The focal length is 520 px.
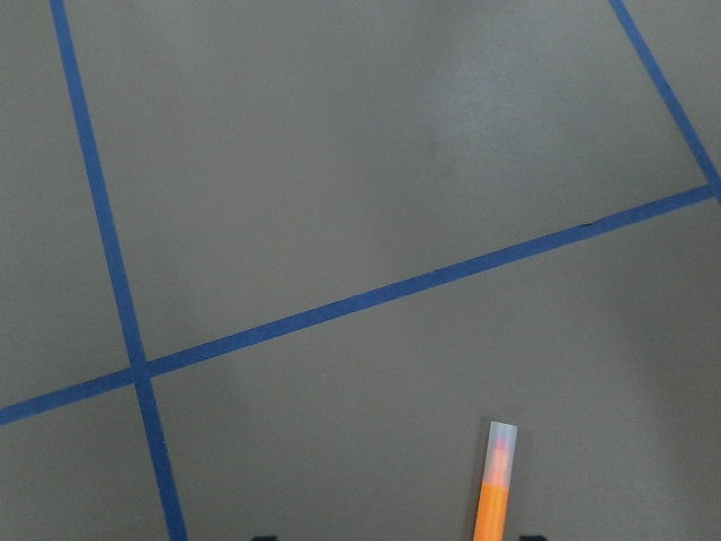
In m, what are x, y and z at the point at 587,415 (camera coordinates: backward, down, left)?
(-0.321, 0.088, -0.140)

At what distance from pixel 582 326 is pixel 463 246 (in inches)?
3.59

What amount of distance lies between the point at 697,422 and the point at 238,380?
0.935ft

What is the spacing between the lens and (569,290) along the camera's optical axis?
340 millimetres

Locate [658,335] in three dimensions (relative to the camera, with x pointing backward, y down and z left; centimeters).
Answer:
(-33.4, 4.0, -19.0)

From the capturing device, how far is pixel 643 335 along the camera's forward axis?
334mm

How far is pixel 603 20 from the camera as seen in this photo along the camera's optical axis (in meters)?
0.39

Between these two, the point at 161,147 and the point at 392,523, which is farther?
the point at 161,147

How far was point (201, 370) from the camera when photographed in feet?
1.07

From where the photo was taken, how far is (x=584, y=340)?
0.33 meters

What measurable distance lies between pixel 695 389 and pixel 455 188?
197 millimetres

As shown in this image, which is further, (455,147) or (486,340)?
(455,147)

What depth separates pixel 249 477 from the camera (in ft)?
1.02

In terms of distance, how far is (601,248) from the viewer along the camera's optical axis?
0.35 meters

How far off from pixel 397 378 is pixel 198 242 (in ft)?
0.51

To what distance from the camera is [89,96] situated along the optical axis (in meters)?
0.37

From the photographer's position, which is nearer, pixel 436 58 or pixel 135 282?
pixel 135 282

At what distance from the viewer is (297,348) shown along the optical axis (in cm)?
32.9

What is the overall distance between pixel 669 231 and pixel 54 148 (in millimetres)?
422

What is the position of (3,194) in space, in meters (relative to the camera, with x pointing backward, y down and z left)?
(-0.350, -0.053, 0.240)

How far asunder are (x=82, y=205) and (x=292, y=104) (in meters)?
0.16
